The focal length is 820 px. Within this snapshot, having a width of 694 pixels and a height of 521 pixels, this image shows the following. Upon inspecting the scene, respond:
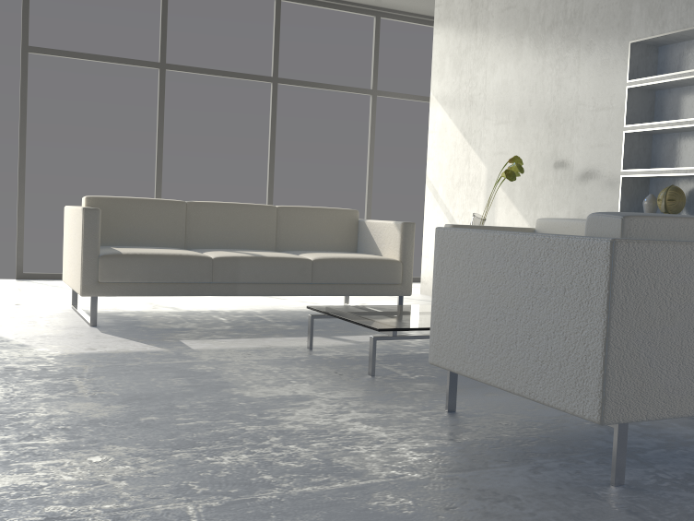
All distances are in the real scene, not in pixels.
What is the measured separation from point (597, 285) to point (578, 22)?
139 inches

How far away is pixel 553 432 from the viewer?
2423 millimetres

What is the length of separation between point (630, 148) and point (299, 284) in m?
2.04

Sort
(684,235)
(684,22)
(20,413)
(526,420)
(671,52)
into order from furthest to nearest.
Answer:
(671,52), (684,22), (526,420), (20,413), (684,235)

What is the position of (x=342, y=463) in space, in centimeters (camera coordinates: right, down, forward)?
(-1, 51, 204)

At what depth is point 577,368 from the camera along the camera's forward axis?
1.96 meters

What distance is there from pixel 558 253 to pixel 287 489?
0.87m

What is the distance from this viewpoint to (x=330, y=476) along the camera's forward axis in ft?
6.35

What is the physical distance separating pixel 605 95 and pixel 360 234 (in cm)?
174

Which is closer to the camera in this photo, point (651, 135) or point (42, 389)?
point (42, 389)

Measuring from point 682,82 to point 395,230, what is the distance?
5.88 ft

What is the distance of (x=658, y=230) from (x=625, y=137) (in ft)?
9.14

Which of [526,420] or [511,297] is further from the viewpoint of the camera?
[526,420]

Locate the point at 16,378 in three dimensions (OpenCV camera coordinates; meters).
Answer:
(-1.14, 0.41, 2.86)

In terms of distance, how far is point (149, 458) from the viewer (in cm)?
202

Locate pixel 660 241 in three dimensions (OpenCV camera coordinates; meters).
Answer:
(0.75, -0.05, 1.93)

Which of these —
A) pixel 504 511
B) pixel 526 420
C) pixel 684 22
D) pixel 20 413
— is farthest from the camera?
pixel 684 22

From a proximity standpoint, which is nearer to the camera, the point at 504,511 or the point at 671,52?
the point at 504,511

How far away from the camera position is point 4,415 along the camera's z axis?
2.37 metres

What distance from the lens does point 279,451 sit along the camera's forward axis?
6.96 ft

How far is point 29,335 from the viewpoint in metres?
3.79

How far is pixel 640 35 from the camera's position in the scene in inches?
177

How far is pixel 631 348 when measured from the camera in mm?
1903
